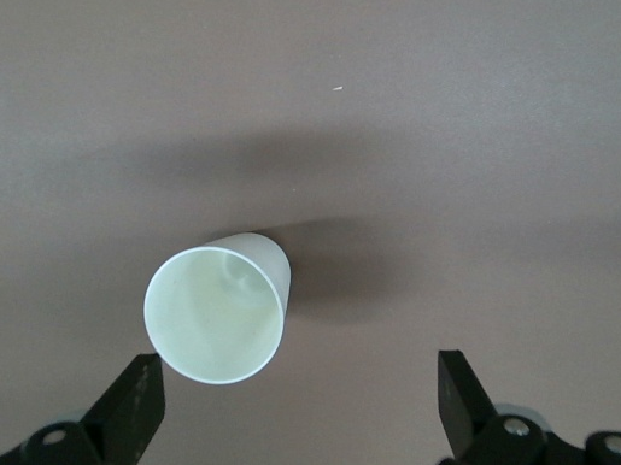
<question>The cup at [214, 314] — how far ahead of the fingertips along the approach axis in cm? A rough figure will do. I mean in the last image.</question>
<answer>13</answer>
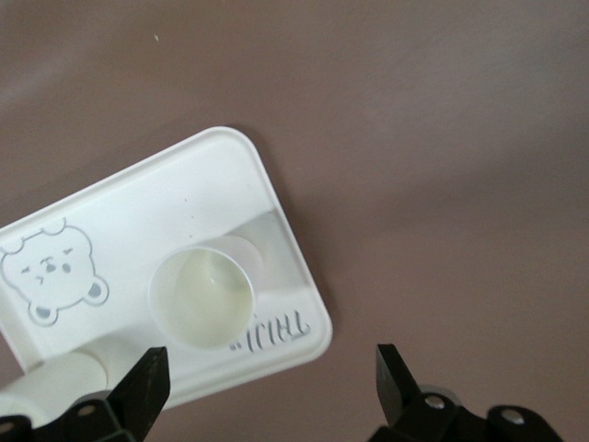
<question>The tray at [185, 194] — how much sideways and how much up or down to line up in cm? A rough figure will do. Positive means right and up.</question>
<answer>(-8, 7)</answer>
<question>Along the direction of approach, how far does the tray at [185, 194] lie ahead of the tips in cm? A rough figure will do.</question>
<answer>16</answer>
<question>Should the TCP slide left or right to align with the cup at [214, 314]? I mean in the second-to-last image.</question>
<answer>left</answer>
